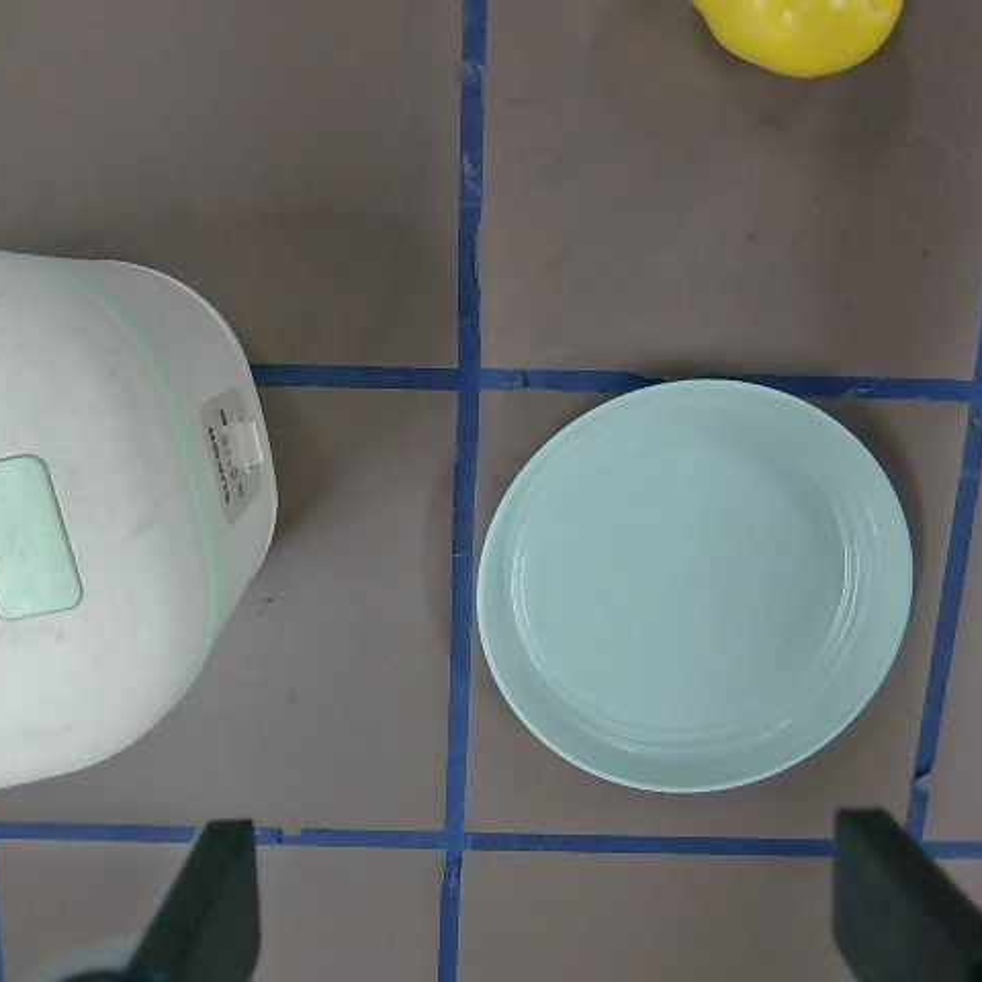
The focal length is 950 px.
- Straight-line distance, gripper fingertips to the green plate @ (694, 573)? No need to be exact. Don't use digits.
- Three hundred ten millimetres.
